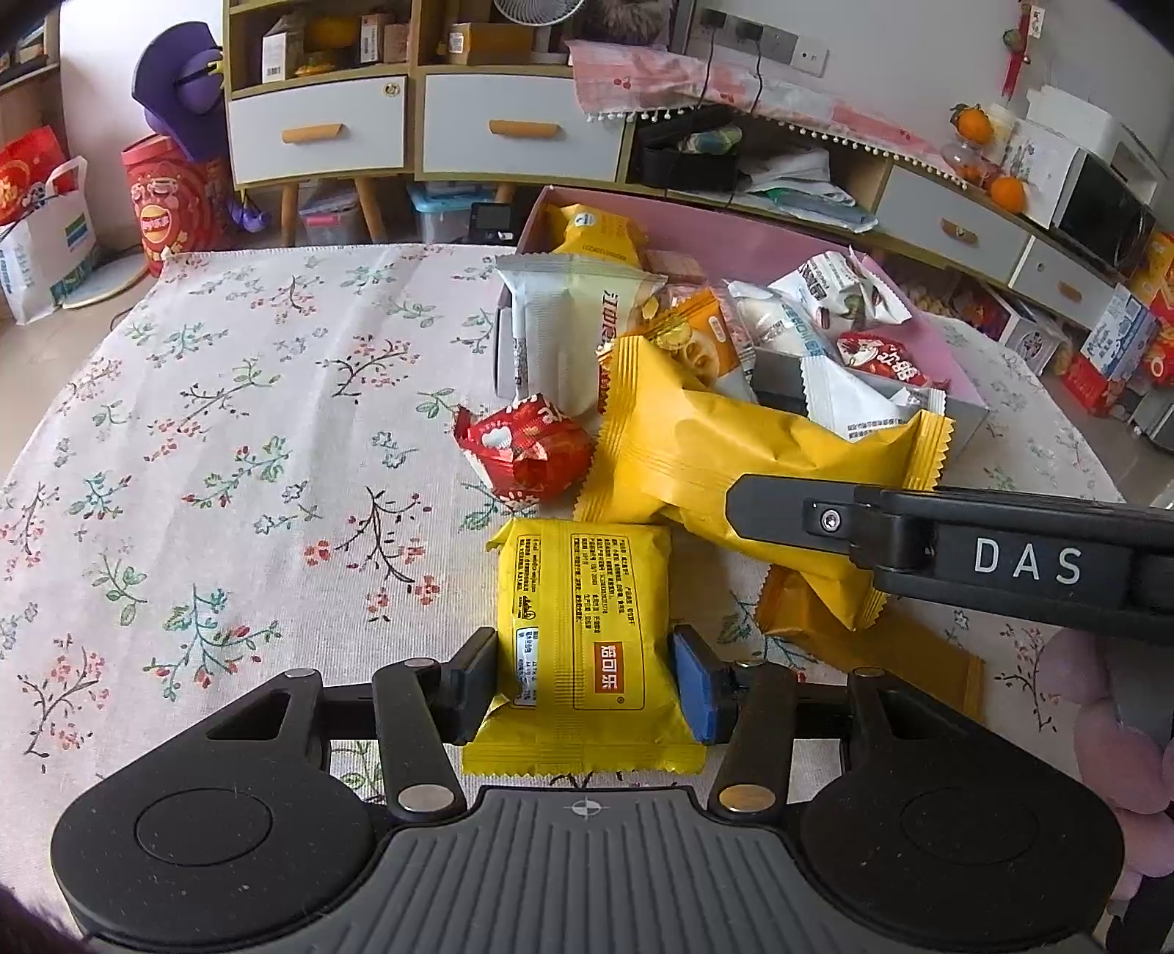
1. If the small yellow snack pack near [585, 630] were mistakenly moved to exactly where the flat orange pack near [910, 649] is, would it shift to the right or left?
Right.
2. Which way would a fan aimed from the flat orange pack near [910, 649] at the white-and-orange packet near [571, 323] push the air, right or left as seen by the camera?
Left.
